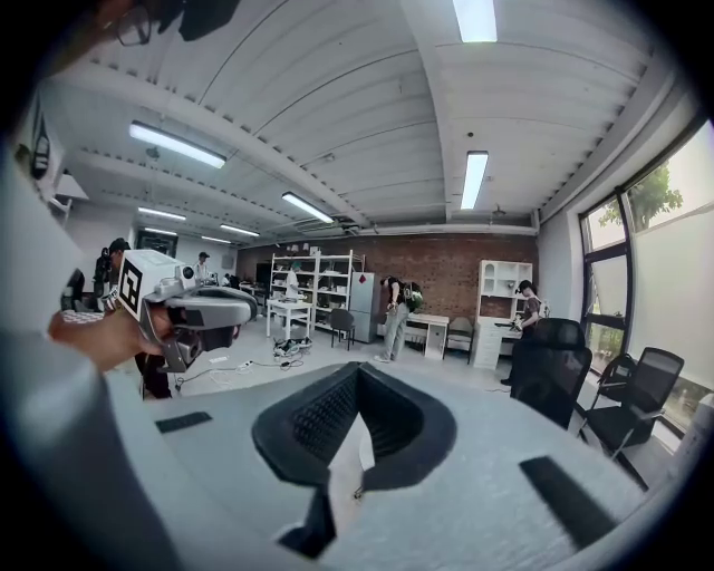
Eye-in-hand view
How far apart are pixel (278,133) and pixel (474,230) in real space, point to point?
3.48 m
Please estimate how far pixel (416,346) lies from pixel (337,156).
3.73 m
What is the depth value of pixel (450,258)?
3.25 m
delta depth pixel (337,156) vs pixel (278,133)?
0.46 m
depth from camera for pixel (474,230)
2.81 m
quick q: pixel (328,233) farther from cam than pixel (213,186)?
Yes
